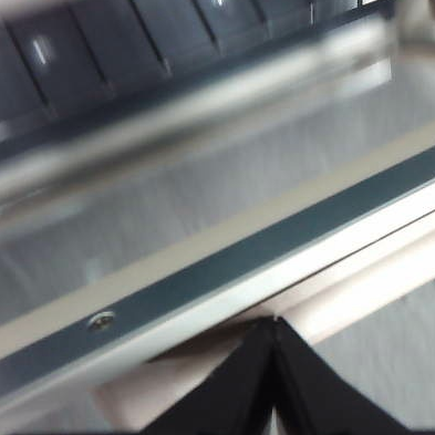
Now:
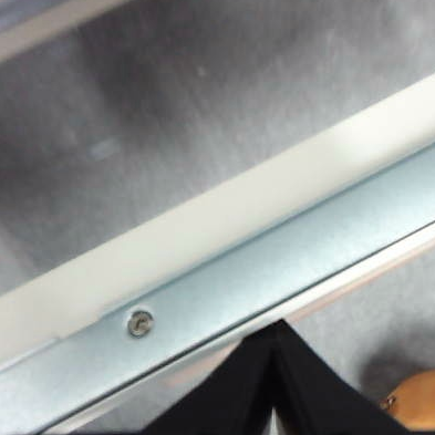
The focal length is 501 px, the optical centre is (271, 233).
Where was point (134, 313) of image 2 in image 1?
moved
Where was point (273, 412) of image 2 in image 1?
on the gripper
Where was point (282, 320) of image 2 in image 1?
on the gripper
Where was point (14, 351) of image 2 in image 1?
out of view
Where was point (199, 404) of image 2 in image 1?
on the gripper
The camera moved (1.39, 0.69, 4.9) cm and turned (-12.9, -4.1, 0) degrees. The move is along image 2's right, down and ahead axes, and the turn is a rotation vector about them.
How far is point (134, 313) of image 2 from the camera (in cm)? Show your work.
Match in image 1: it moved, so can't triangulate
Estimated depth ≈ 11.9 cm
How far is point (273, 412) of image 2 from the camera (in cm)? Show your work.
Match in image 1: it moves with the camera, so can't triangulate
Estimated depth ≈ 11.7 cm
